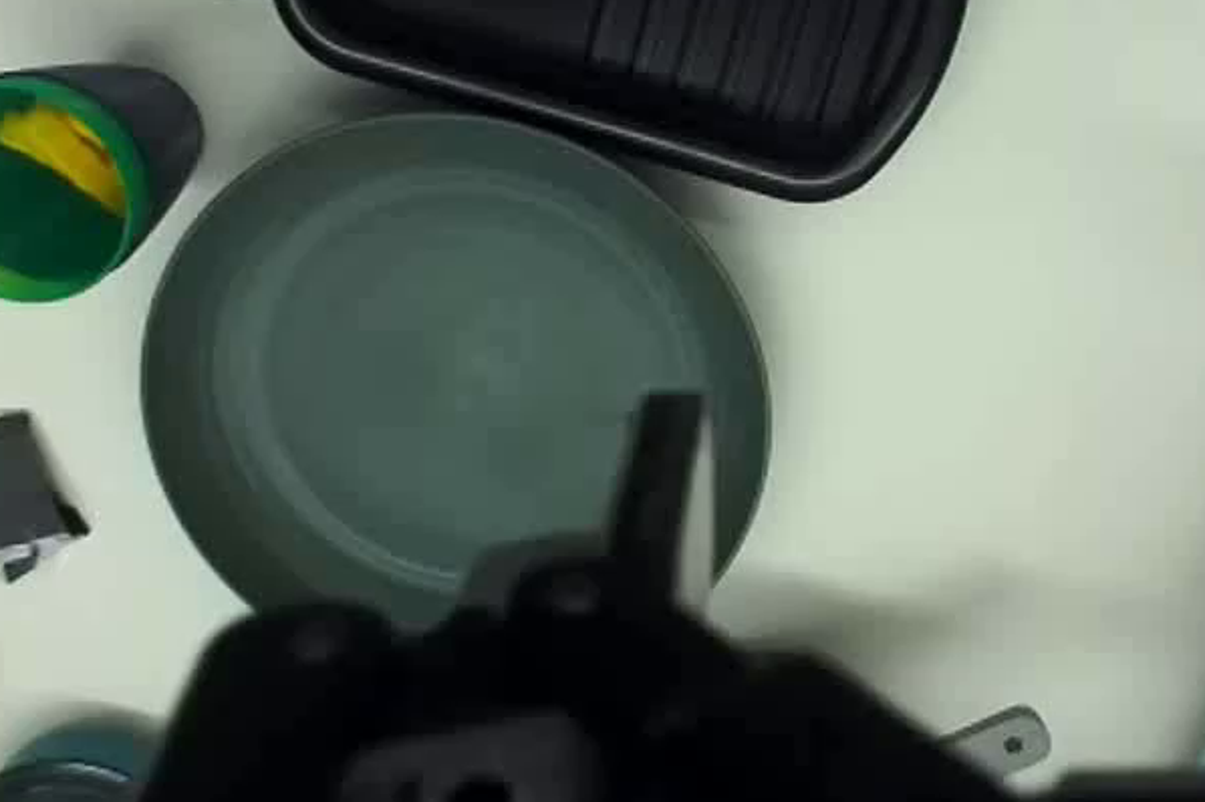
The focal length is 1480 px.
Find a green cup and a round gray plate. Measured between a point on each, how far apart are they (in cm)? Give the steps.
Green cup: pixel (17, 232), depth: about 53.4 cm
Round gray plate: pixel (438, 293), depth: about 61.3 cm
Gap in the image plane: about 13.4 cm
Depth gap = 61.3 - 53.4 = 7.9 cm
Distance = sqrt(gap in the image plane^2 + depth gap^2) = sqrt(13.4^2 + 7.9^2) = 15.6 cm
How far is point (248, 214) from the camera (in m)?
0.594
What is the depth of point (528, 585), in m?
0.115
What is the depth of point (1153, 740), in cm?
69.4
